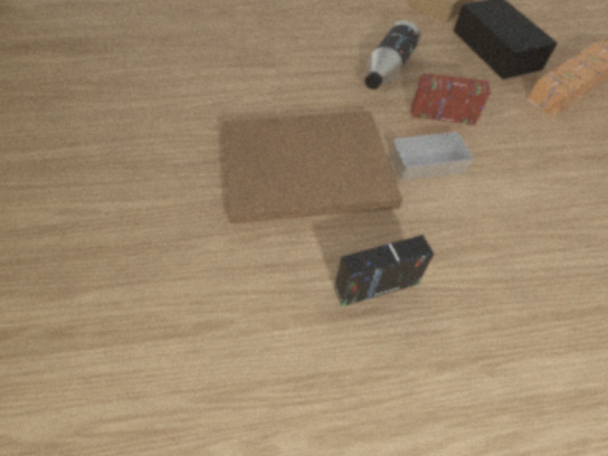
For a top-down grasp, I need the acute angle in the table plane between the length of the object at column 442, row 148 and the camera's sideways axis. 12°
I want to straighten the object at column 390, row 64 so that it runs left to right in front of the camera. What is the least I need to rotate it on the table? 62°
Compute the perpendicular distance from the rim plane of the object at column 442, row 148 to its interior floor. 29 millimetres
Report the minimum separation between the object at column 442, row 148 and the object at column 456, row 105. 58 millimetres
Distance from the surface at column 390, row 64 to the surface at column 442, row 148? 185 millimetres
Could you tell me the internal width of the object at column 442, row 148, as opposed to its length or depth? 59 millimetres
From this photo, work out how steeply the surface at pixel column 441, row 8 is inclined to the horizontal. 90°
